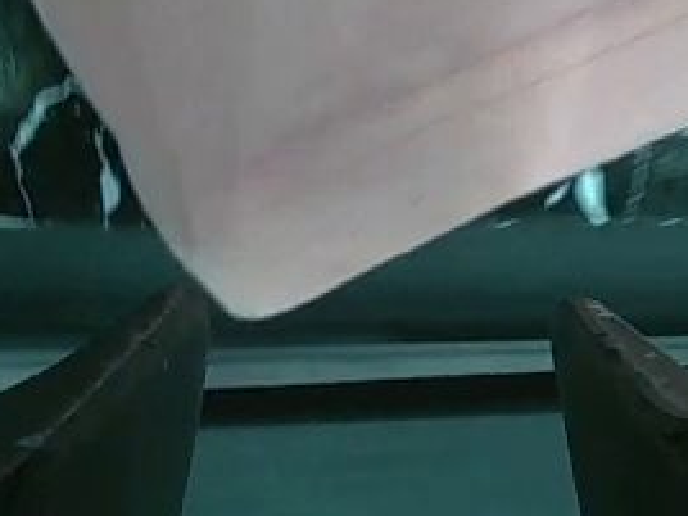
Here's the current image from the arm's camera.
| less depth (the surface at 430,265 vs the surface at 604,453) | the surface at 604,453 |
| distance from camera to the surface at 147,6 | 13.9 centimetres |
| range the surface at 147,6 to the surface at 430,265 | 6.5 centimetres |
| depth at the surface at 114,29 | 14.0 centimetres |
